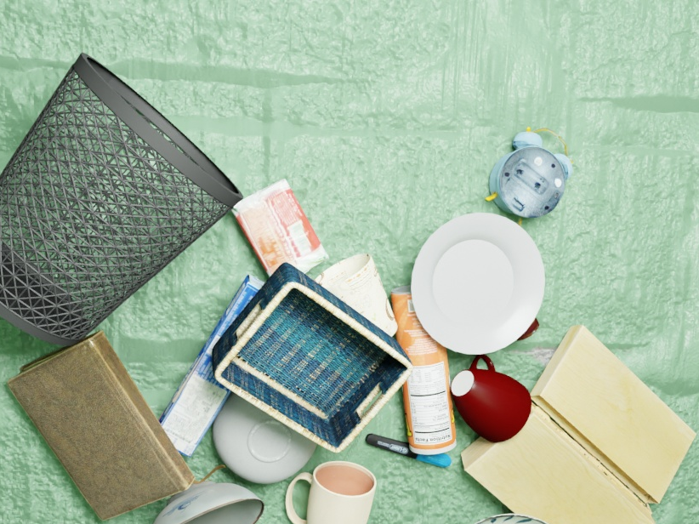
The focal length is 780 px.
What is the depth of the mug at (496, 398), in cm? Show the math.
Edge pixels: (455, 375), (521, 429)
Actual size ≈ 11.0 cm
Size in pixels = √((521 - 455)² + (429 - 375)²) = 85 px
Distance from the camera = focal length × actual size / size in pixels = 780 × 11.0 / 85 = 100.9 cm
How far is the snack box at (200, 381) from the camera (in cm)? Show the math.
Edge pixels: (263, 282), (169, 439)
Actual size ≈ 22.1 cm
Size in pixels = √((263 - 169)² + (439 - 282)²) = 183 px
Distance from the camera = focal length × actual size / size in pixels = 780 × 22.1 / 183 = 94.2 cm
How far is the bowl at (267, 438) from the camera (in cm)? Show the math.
Edge pixels: (216, 416), (301, 468)
Actual size ≈ 12.5 cm
Size in pixels = √((301 - 216)² + (468 - 416)²) = 100 px
Distance from the camera = focal length × actual size / size in pixels = 780 × 12.5 / 100 = 97.5 cm
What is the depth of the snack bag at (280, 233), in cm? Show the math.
Edge pixels: (258, 190), (304, 272)
Actual size ≈ 11.4 cm
Size in pixels = √((304 - 258)² + (272 - 190)²) = 94 px
Distance from the camera = focal length × actual size / size in pixels = 780 × 11.4 / 94 = 94.6 cm
